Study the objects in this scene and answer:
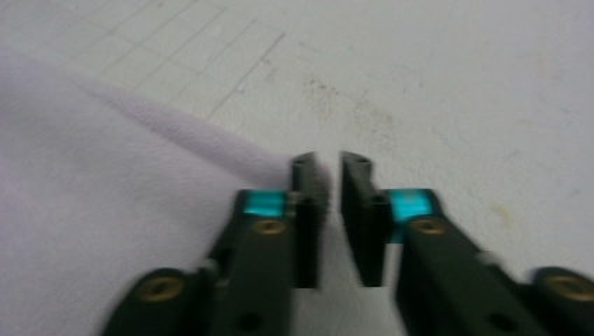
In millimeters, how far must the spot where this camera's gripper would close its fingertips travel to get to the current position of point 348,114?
46

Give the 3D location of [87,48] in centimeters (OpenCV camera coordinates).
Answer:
(-10.6, -6.1, 15.3)

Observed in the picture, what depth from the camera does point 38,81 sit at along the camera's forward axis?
0.463ft

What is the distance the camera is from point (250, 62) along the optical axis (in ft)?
0.503

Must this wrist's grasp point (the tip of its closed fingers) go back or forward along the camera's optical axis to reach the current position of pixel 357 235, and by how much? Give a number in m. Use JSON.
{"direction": "back", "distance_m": 0.030}

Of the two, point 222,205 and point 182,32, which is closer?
point 222,205

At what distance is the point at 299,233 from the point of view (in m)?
0.077

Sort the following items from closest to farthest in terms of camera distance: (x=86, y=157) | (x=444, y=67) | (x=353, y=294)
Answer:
(x=353, y=294), (x=86, y=157), (x=444, y=67)

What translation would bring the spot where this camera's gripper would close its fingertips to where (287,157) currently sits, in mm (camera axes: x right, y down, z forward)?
(-12, -13, 6)

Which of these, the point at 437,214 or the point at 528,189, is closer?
the point at 437,214

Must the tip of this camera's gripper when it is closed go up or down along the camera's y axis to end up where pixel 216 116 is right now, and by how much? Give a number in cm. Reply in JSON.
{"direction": "up", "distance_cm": 3.1}

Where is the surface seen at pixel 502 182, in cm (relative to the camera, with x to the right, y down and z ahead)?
(8.6, 0.6, 12.6)

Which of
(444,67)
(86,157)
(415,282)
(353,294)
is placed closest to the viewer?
(415,282)

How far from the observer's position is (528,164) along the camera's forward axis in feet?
0.431

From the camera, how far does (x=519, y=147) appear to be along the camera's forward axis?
0.135m

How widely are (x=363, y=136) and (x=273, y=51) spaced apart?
6.7 centimetres

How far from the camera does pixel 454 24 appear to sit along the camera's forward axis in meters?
0.177

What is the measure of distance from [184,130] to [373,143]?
0.269ft

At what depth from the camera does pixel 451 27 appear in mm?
175

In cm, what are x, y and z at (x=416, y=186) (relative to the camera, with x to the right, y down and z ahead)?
(4.9, 0.7, 12.3)

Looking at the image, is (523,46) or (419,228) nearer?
(419,228)

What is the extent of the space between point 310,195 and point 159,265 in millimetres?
51

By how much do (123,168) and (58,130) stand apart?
0.122ft

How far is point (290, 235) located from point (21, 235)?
0.340 ft

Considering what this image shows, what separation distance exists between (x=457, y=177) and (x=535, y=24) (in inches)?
5.10

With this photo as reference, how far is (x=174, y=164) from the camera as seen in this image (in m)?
0.122

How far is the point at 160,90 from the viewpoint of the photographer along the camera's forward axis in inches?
5.58
